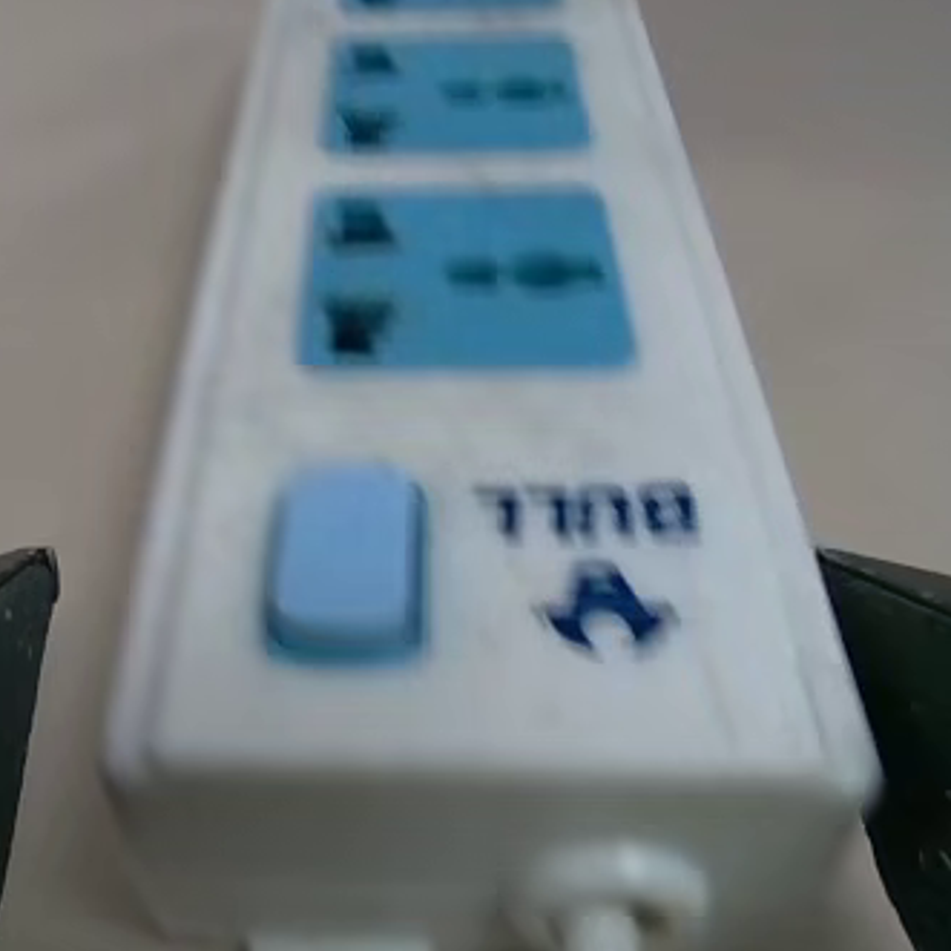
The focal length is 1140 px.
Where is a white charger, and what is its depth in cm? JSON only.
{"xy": [481, 682], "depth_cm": 8.4}
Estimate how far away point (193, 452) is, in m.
0.104
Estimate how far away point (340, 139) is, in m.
0.138
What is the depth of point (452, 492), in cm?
9.7
